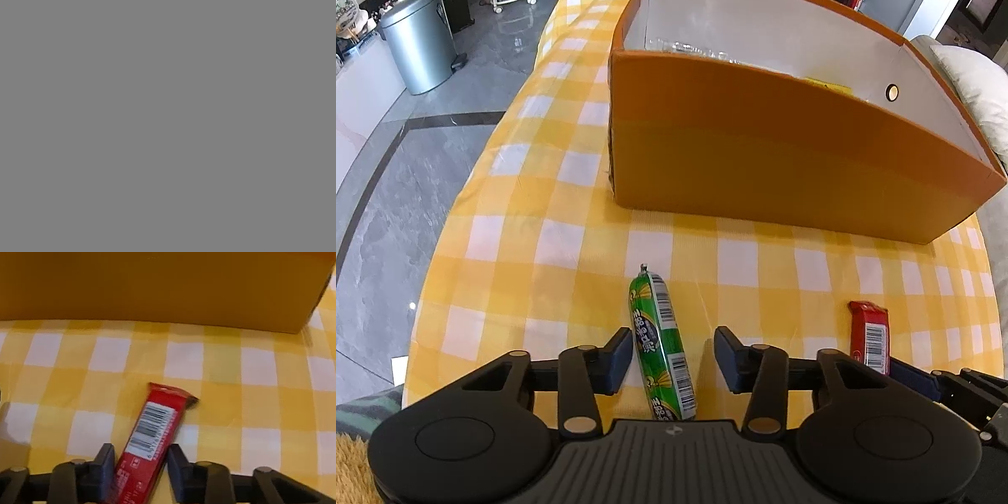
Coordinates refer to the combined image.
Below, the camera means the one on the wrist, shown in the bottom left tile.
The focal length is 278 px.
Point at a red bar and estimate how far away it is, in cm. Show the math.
Position in the image: (146, 443)
Edge pixels: (126, 446), (163, 461)
Size in the image = √((163 − 126)² + (461 − 446)²) = 40 px
Real size ≈ 2.1 cm
Depth = focal length × real size ÷ size in the image = 278 × 2.1 ÷ 40 = 14.6 cm
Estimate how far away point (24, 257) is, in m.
0.17
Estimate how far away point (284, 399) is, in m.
0.17
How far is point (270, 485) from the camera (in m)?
0.08
